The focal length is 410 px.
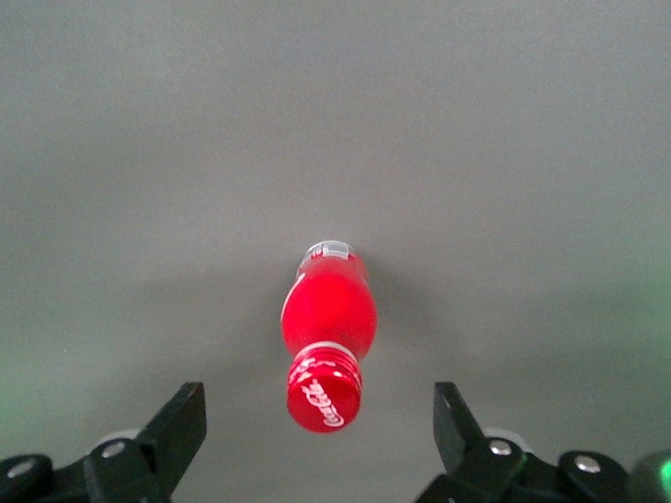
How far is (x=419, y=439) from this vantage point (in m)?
0.37

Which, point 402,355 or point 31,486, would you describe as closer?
point 31,486

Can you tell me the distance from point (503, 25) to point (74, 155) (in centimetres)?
33.9

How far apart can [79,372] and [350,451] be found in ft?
0.83

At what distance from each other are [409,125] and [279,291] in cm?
16.9

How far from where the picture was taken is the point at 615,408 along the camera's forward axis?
0.36m

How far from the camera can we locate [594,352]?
1.143ft

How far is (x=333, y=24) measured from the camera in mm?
292

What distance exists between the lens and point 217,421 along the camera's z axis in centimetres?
36.3

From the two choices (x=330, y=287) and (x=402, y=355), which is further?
(x=402, y=355)

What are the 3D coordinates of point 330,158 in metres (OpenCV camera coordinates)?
(-0.007, -0.072, 0.313)

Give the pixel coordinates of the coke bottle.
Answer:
(328,334)

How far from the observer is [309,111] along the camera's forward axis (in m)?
0.30

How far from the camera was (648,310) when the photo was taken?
34.0 cm

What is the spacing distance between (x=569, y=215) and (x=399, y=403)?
0.21 m

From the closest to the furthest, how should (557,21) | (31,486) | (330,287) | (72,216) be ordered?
(31,486), (330,287), (557,21), (72,216)

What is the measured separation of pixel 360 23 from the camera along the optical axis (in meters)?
0.29

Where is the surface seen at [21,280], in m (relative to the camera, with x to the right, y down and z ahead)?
(-0.267, 0.024, 0.335)
